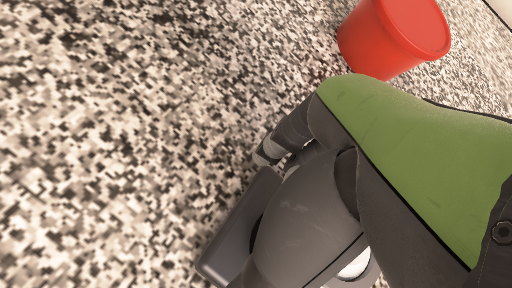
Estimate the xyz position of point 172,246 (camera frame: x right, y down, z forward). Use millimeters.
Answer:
(-52, 64, 208)

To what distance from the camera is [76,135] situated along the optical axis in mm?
205

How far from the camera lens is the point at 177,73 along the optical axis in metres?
0.256

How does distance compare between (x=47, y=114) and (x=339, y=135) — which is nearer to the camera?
(x=339, y=135)

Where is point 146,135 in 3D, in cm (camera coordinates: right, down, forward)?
(-7.4, -0.6, 22.6)

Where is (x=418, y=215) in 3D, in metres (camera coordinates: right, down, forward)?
(0.030, 0.013, 0.061)

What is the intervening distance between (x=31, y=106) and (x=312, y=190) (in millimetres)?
189

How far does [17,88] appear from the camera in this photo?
19.9cm

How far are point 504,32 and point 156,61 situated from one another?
68.3cm

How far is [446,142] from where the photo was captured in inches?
2.59

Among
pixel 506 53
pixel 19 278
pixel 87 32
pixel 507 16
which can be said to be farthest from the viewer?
pixel 507 16

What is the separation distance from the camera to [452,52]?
0.496 m

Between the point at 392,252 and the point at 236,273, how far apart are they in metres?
0.155

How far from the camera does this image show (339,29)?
368mm

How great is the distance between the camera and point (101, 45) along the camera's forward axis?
0.235 meters

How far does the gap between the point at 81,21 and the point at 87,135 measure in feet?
0.285

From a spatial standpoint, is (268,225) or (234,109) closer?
(268,225)

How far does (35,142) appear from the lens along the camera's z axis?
0.193 metres

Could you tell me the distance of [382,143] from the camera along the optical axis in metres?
0.078

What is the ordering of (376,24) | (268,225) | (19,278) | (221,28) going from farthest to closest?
(376,24) → (221,28) → (19,278) → (268,225)

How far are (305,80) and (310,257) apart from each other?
9.84 inches

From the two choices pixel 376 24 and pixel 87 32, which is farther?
pixel 376 24

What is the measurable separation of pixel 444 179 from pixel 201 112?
209 mm
